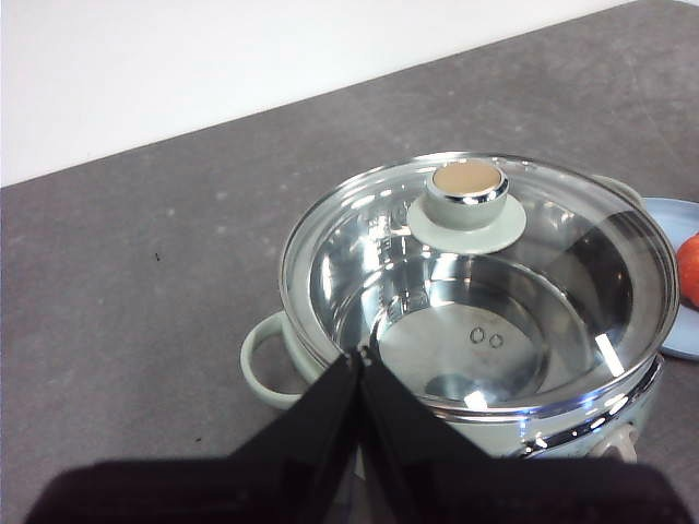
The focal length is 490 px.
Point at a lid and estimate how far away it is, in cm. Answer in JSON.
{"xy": [576, 302], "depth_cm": 32.8}
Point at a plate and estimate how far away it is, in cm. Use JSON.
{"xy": [675, 215], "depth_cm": 51.2}
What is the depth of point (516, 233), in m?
0.279
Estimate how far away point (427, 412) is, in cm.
9.3
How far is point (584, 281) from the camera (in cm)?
32.7
